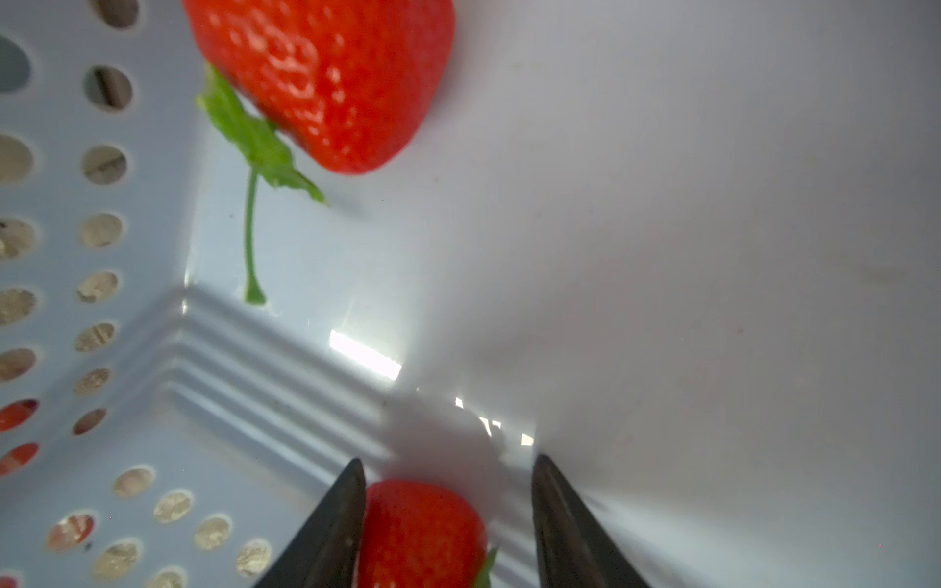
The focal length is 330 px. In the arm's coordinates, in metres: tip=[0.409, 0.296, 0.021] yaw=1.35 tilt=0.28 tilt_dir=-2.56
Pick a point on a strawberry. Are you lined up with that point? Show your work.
Strawberry: at (420, 530)
Spot straight below the gripper: (458, 460)
Offset right in the image: about -0.006 m
Offset up in the image: about -0.008 m
Image right, in the arm's axes = (cos(yaw), sin(yaw)) = (cos(1.35), sin(1.35)) = (0.219, 0.976)
Image up, in the arm's axes = (-sin(yaw), cos(yaw)) = (-0.976, 0.219)
Move = offset right * image right + offset up * image up = -0.006 * (0.219, 0.976) + (-0.008) * (-0.976, 0.219) = (0.006, -0.008) m
New position = tip + move = (0.409, 0.296) + (0.006, -0.008) = (0.415, 0.288) m
Length of the move = sqrt(0.006^2 + (-0.008)^2) = 0.010 m
Lined up (within 0.02 m)? 0.010 < 0.02, so yes
